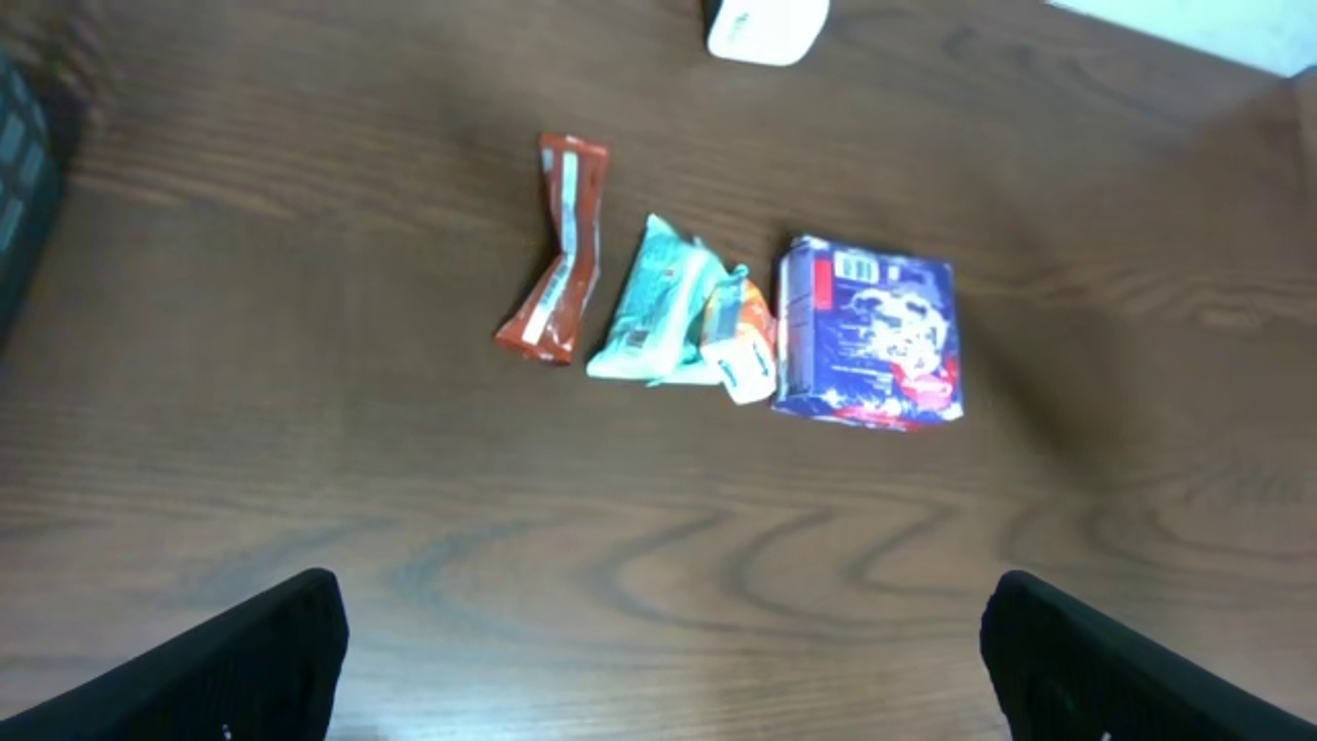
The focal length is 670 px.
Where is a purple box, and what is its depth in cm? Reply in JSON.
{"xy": [867, 301], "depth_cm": 46.4}
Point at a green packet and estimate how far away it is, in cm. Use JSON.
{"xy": [651, 348], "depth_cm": 42.6}
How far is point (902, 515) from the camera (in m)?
0.504
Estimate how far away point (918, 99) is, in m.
0.610
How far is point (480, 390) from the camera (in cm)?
42.2
